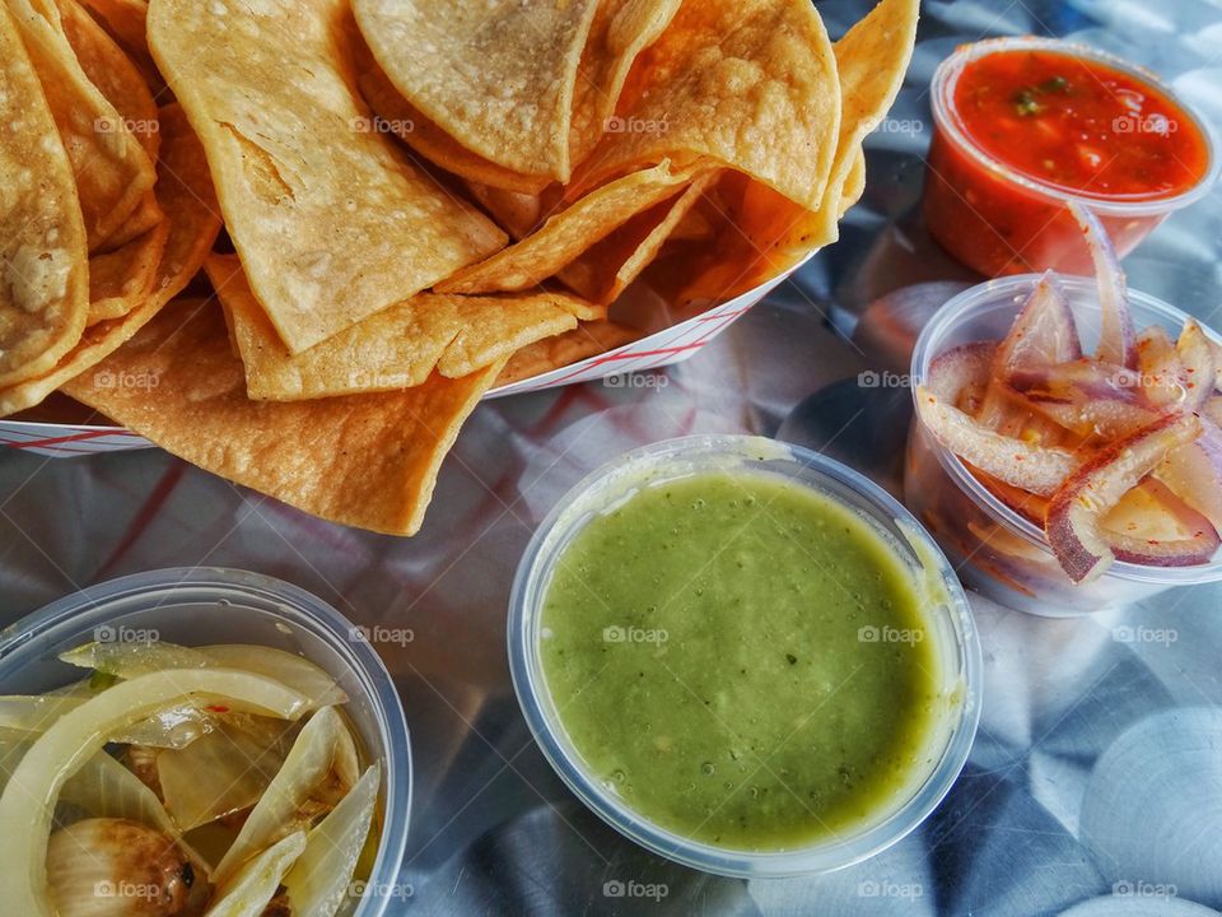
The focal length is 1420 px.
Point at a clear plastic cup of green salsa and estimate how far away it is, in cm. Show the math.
Position in the image: (745, 657)
Opposite edges: (531, 543), (959, 772)
Size in pixels = sqrt((959 - 531)^2 + (772 - 543)^2) = 485 px
True size ≈ 7.6 cm
Distance from the camera = focal length * true size / size in pixels = 1420 * 7.6 / 485 = 22.3 cm
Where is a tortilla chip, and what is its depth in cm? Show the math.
Position in the image: (281, 434)
Opposite edges: (75, 381), (438, 465)
Size in pixels = sqrt((438 - 75)^2 + (465 - 381)^2) = 373 px
True size ≈ 5.8 cm
Distance from the camera = focal length * true size / size in pixels = 1420 * 5.8 / 373 = 22.1 cm
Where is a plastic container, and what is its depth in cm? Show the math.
Position in the image: (829, 485)
Opposite edges: (539, 531), (962, 764)
Size in pixels = sqrt((962 - 539)^2 + (764 - 531)^2) = 483 px
True size ≈ 7.7 cm
Distance from the camera = focal length * true size / size in pixels = 1420 * 7.7 / 483 = 22.6 cm
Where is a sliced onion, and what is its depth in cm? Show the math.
Position in the image: (210, 659)
Opposite edges: (63, 653), (345, 694)
Size in pixels = sqrt((345 - 63)^2 + (694 - 653)^2) = 285 px
True size ≈ 4.3 cm
Distance from the camera = focal length * true size / size in pixels = 1420 * 4.3 / 285 = 21.4 cm
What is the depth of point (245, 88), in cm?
21.9
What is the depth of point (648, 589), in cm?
22.8
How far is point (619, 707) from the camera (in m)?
0.22
